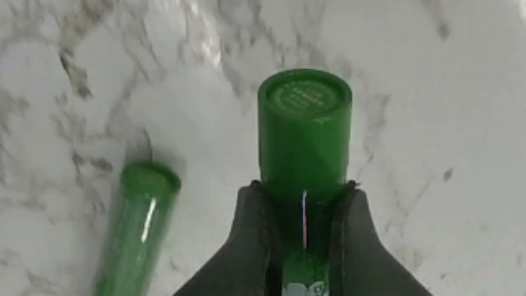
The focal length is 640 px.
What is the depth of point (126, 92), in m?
0.200
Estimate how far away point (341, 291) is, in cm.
8.8
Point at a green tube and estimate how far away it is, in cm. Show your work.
Position in the image: (143, 201)
Edges: (107, 235), (158, 249)
Size in the image = √((158 − 107)² + (249 − 235)²) = 53 px
Physical size ≈ 1.6 cm
Distance from the camera = focal length × physical size / size in the image = 640 × 1.6 / 53 = 19.3 cm
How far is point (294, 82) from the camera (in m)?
0.127
